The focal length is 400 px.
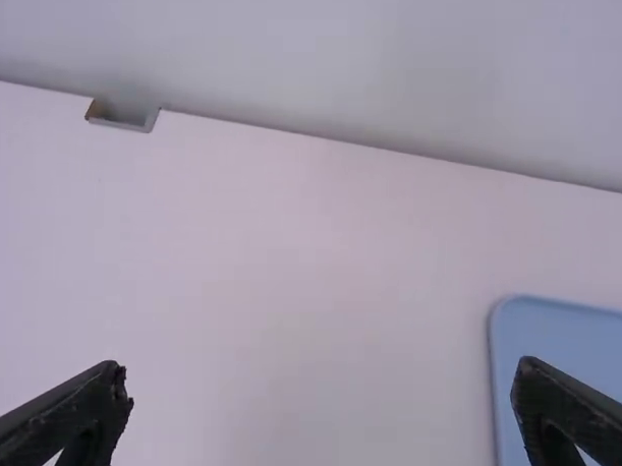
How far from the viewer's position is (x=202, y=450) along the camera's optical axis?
0.895 ft

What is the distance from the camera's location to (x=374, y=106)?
15.49 inches

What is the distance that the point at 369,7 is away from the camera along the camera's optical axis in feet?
1.008

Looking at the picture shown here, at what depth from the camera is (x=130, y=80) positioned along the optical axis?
0.403 meters

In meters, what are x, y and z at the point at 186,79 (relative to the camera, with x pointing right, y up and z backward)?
(-0.122, 0.151, -0.394)

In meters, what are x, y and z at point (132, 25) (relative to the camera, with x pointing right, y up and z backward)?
(-0.156, 0.181, -0.349)

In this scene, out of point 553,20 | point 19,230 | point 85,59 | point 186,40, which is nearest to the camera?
point 553,20

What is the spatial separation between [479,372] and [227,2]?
36.1 cm

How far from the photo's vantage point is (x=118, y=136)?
380mm

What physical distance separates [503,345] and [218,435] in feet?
0.768

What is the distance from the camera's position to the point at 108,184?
13.99 inches

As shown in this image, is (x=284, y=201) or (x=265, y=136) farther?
(x=265, y=136)

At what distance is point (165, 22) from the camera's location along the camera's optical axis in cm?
34.2

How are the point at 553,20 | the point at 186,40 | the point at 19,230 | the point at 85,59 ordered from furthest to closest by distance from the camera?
1. the point at 85,59
2. the point at 186,40
3. the point at 19,230
4. the point at 553,20

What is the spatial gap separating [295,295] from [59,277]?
186 mm

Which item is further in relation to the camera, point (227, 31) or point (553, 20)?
point (227, 31)

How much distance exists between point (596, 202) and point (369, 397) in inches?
12.66

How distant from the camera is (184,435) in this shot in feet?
0.903

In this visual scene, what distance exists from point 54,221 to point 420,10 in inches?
13.41

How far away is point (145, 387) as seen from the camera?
0.286m

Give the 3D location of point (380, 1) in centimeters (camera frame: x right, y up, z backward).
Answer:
(5.3, 17.6, -30.2)

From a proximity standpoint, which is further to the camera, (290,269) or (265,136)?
(265,136)

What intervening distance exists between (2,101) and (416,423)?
18.43 inches
